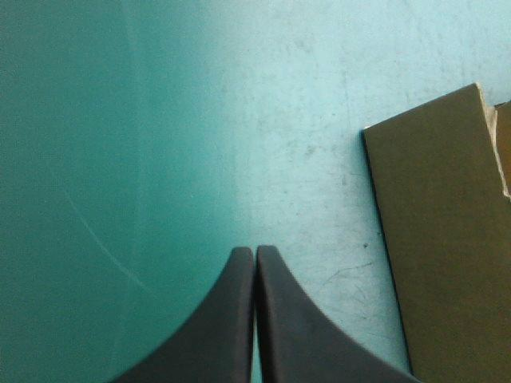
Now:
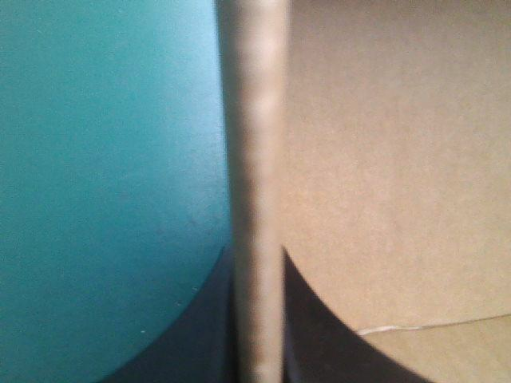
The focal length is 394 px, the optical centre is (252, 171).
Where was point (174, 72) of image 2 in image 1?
[360, 56]
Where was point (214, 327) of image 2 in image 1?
on the gripper
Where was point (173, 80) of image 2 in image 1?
[359, 63]
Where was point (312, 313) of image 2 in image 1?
on the gripper
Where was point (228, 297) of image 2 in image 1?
on the gripper
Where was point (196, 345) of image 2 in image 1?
on the gripper
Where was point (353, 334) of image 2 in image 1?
on the gripper
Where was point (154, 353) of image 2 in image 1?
on the gripper
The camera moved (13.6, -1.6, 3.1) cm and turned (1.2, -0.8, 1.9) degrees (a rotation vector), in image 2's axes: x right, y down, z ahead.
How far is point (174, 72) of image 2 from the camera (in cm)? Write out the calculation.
Match in image 1: (360, 56)
Lens distortion: small
With the camera's turn undone = (360, 56) rotated by (-1.2, 0.8, -1.9) degrees = (362, 61)
Disparity in x = 362 - 174 = 188 px
Pixels from centre = 362 - 252 = 110 px
Depth = (focal length × move right - pixels from centre × move ahead) / disparity = (394 × 13.6 - 110 × 3.1) / 188 = (5358.4 - 341) / 188 = 5017.4 / 188 = 26.7 cm
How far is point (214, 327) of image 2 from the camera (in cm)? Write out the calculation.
Match in image 1: it moves with the camera, so can't triangulate
Estimated depth ≈ 7.5 cm
